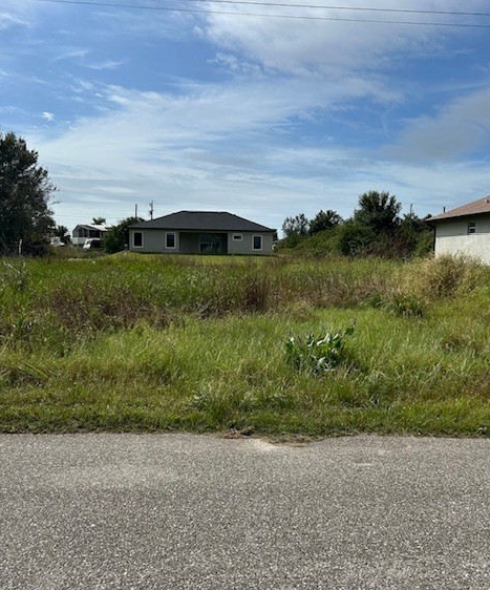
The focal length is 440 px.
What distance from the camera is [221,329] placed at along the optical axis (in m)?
6.89

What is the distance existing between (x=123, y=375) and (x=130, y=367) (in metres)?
0.15

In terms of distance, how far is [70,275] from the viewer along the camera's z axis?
12584 mm

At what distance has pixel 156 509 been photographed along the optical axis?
2.49m

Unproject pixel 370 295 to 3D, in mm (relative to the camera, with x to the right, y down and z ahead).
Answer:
(2861, 9, 9998)

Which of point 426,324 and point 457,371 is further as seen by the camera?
point 426,324

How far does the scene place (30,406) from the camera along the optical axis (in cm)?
390

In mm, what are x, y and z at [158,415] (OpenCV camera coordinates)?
(-735, 1024, 3770)

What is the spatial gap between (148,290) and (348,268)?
780 cm

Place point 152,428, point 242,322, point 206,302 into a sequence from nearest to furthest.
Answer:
point 152,428 → point 242,322 → point 206,302

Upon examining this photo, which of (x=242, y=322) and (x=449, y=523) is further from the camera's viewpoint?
(x=242, y=322)

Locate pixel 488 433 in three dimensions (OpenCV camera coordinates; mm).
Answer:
(1960, 1110, 3578)

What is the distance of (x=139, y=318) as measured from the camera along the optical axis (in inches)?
298

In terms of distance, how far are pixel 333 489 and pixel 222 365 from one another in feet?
8.07

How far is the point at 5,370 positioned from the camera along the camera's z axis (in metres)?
4.69

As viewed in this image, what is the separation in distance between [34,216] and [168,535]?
41.2 metres

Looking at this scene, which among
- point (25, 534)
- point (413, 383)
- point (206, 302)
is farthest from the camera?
point (206, 302)

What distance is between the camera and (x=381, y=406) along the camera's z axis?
4.12 m

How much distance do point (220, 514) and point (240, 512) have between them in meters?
0.11

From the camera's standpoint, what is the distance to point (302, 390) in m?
4.35

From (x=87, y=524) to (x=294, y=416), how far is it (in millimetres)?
1937

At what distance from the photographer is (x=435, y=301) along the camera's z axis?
9.98 meters

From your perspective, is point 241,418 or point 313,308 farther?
point 313,308
